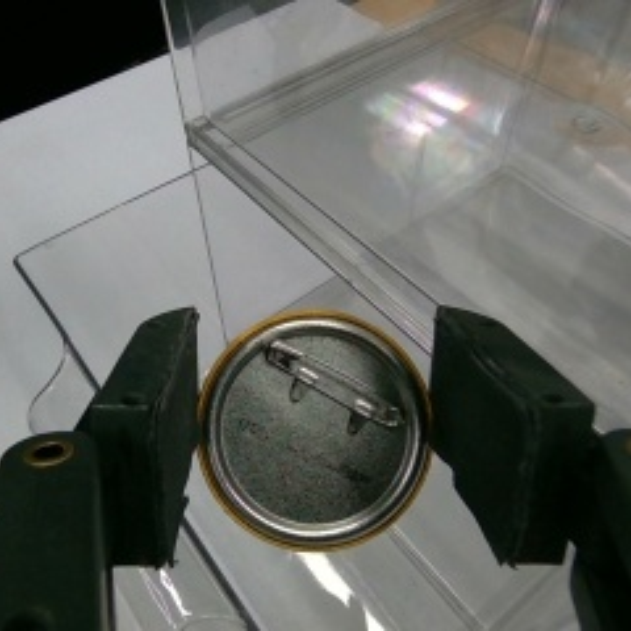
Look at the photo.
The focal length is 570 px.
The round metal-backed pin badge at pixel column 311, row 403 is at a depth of 9.3 centimeters.
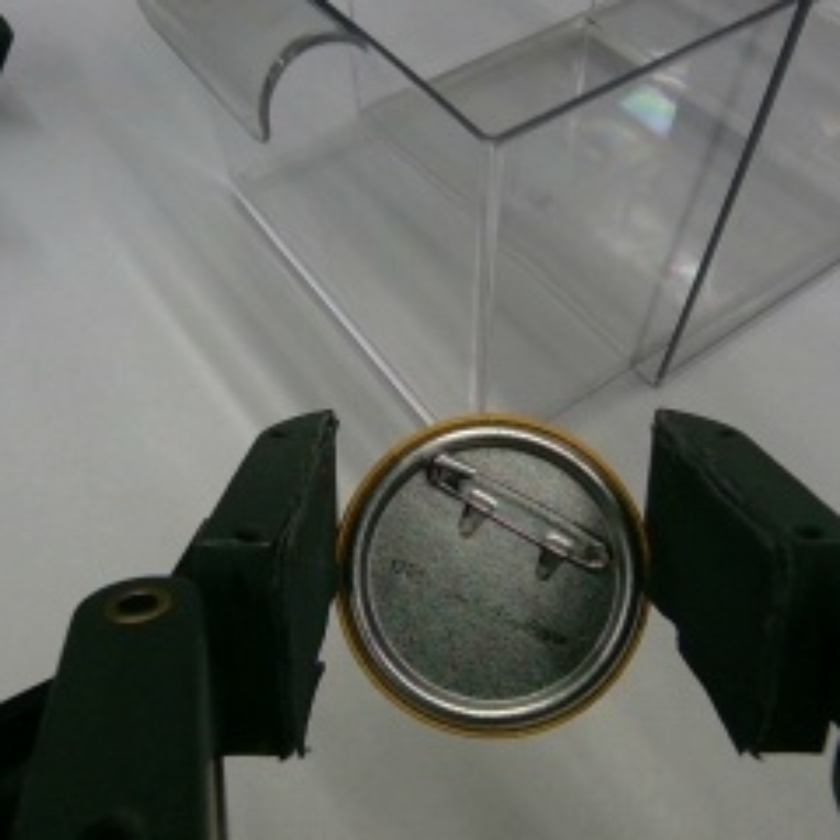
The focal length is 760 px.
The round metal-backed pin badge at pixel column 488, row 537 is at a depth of 9.5 centimeters.
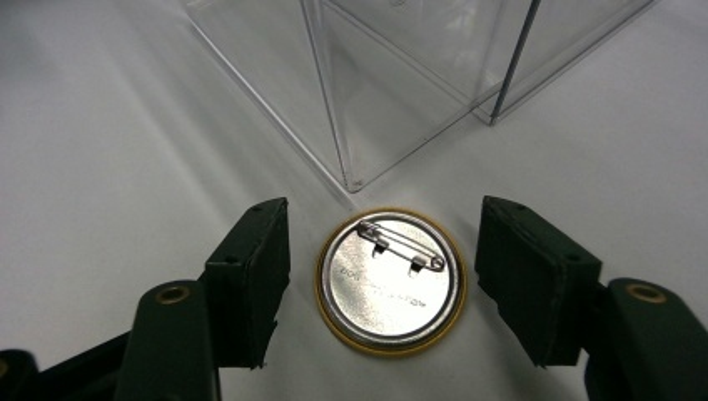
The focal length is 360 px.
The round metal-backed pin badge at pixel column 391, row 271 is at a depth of 10.7 centimeters.
